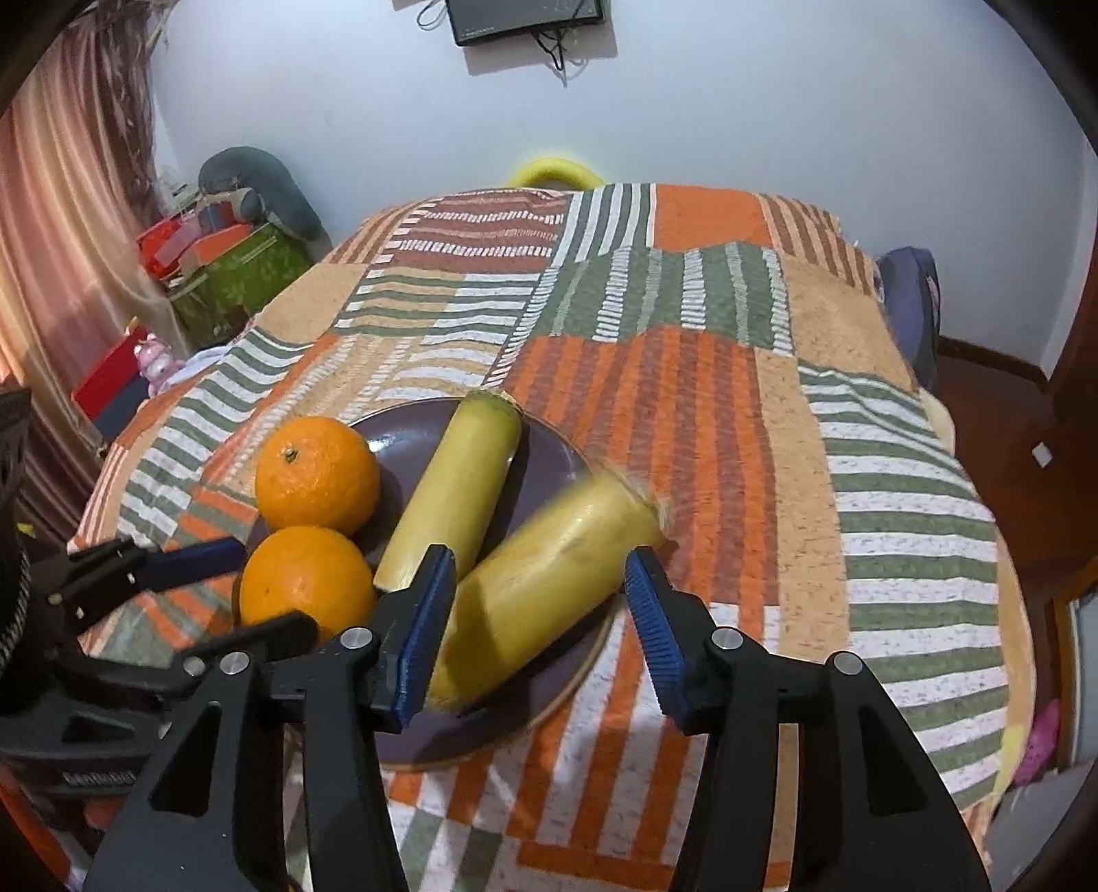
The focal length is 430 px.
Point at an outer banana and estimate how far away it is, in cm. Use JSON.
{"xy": [550, 570], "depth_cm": 13.7}
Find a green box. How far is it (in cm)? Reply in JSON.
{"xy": [237, 282], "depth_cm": 109.5}
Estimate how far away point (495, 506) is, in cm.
18.8
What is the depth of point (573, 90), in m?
0.821
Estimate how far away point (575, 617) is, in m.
0.140
